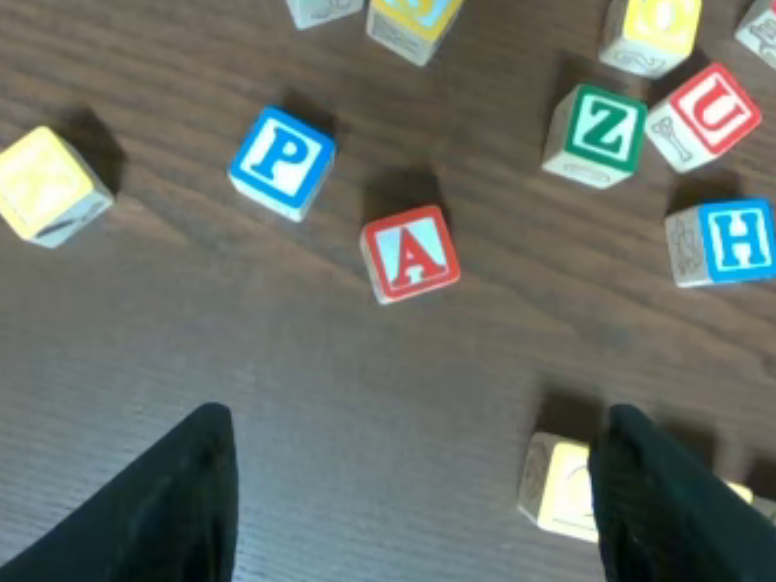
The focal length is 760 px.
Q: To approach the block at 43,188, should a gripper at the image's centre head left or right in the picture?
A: left
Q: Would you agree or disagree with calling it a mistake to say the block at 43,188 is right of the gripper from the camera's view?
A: agree
